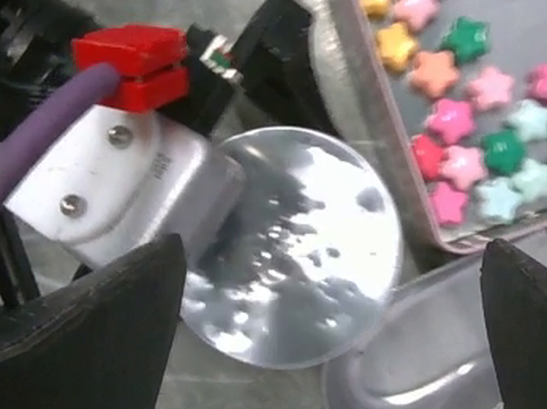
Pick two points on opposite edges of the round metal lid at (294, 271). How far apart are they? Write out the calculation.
Actual span ≈ 8.3 cm
Edge pixels: (269, 367), (330, 138)
Span in the image = sqrt((330 - 269)^2 + (367 - 138)^2) = 237 px
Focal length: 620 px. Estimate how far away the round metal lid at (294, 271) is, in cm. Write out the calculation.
Depth = focal length * actual span / span in the image = 620 * 8.3 / 237 = 21.7 cm
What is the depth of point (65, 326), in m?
0.09
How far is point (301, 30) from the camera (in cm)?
21.9
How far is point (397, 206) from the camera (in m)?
0.33
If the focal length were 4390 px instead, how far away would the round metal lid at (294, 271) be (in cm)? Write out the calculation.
Depth = focal length * actual span / span in the image = 4390 * 8.3 / 237 = 153.7 cm
